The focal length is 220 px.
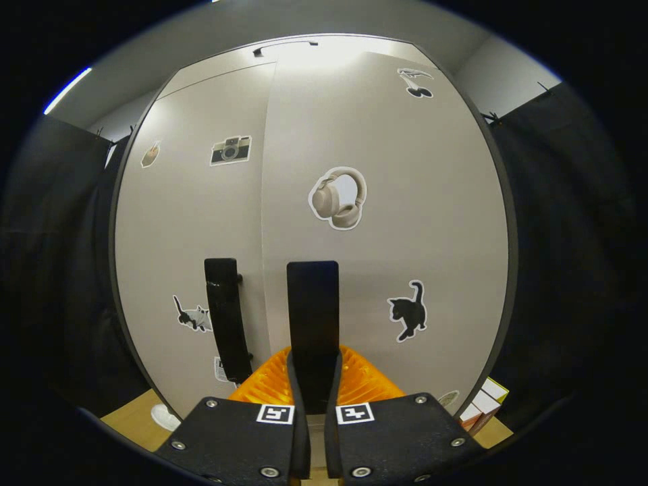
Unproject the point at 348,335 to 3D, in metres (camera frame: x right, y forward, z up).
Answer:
(0.023, 0.174, -0.092)

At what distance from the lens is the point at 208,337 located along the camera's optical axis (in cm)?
19.4

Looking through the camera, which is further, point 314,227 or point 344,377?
point 314,227

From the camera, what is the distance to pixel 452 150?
0.182 meters

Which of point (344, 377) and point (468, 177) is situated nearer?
point (344, 377)

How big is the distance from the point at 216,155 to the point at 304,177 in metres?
0.120

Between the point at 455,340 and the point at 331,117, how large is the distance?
0.944ft

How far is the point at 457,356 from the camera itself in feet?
0.555

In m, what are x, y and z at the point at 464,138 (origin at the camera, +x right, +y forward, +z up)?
(0.164, 0.183, 0.138)

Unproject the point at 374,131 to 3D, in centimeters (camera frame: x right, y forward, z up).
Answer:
(5.1, 18.4, 12.6)

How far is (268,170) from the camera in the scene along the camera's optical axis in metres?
0.183

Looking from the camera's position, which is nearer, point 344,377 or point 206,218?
point 344,377

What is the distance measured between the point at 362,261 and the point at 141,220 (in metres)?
0.274

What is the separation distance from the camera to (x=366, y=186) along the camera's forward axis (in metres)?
0.181

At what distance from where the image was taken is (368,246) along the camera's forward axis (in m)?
0.178

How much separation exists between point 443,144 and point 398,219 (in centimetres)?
11.5

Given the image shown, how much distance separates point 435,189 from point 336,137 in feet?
0.358

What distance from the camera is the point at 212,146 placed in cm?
21.0

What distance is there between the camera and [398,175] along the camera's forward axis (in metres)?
0.181

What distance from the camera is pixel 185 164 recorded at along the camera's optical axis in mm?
209

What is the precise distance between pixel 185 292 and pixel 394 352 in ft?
0.753
